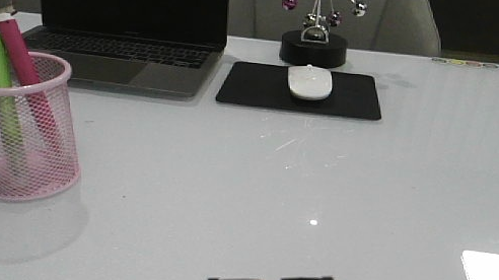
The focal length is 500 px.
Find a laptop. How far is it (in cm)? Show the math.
Location: (136, 18)
Edge pixels: (42, 14), (226, 25)
Apparent size = sqrt((226 - 42)^2 + (25 - 14)^2) = 184 px
Actual size ≈ 29.6 cm
Depth = focal length * actual size / apparent size = 500 * 29.6 / 184 = 80.4 cm
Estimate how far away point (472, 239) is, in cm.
41.5
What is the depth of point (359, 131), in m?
0.58
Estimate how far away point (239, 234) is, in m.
0.40
